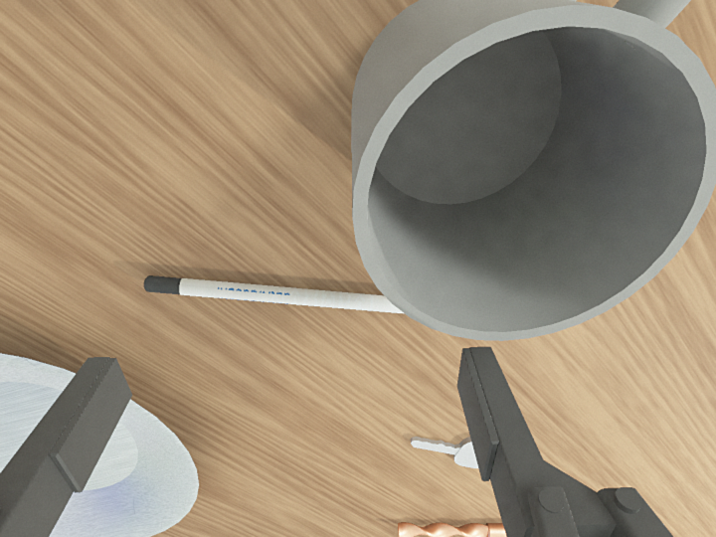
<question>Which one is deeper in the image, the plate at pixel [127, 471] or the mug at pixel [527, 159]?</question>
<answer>The plate</answer>
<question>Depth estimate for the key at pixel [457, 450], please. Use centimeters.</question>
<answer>26.1 centimeters</answer>
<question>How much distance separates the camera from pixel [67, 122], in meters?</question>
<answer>0.154 meters</answer>
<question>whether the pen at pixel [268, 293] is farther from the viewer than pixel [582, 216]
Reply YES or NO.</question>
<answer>YES</answer>
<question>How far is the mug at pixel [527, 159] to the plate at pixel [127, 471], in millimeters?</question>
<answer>278 millimeters</answer>
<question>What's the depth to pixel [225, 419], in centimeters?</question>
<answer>24.6 centimeters</answer>
